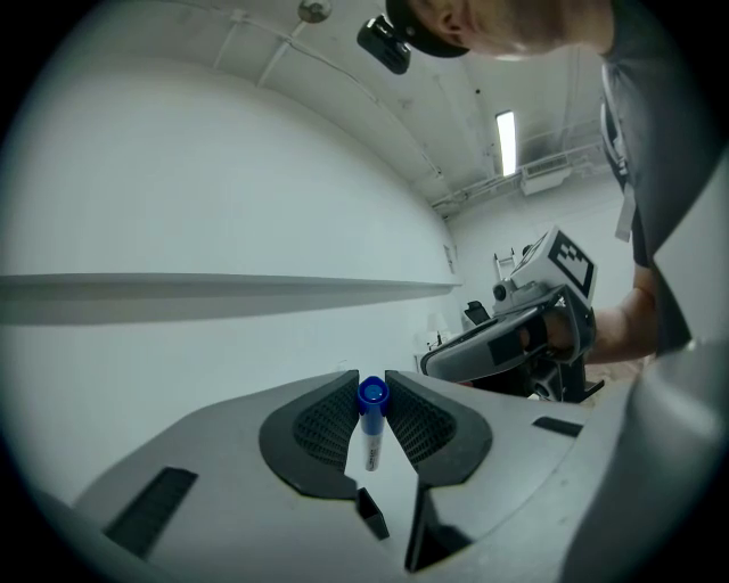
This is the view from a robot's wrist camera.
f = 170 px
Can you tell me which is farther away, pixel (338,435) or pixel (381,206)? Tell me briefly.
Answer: Pixel (381,206) is the more distant one.
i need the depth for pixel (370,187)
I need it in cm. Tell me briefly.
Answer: The depth is 133.6 centimetres.
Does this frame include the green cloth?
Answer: nope
